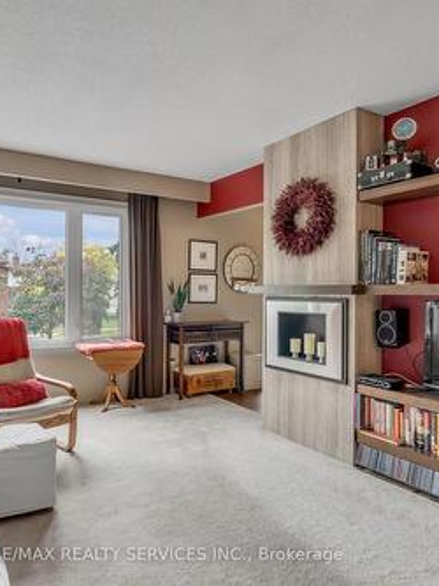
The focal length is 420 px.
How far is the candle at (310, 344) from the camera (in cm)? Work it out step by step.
Opposite edges: (309, 332), (309, 360)
True size: about 22.3 cm
Size in the image = 360 - 332 = 28 px
Distance from the camera = focal length * true size / size in the image = 420 * 22.3 / 28 = 334.5 cm
